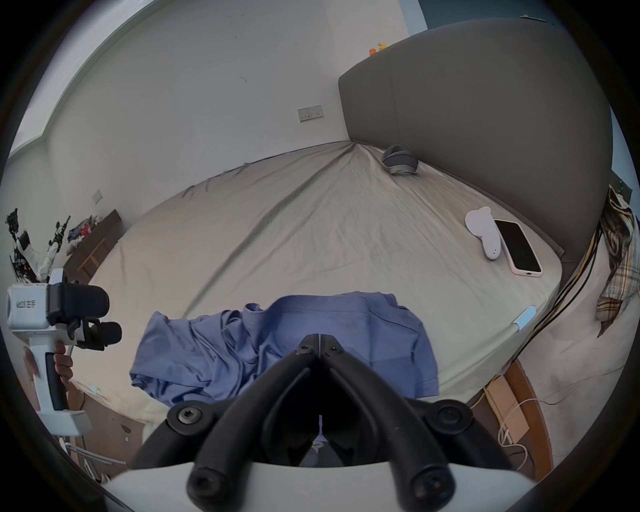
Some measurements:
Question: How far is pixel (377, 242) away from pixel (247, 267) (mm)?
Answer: 243 millimeters

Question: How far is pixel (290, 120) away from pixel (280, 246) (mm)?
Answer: 1212 millimeters

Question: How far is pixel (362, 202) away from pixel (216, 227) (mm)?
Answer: 423 millimeters

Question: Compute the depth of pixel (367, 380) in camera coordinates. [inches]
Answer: 2.4 inches

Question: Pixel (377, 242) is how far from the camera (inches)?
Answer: 12.5 inches

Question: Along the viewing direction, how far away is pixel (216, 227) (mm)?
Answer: 512 millimeters

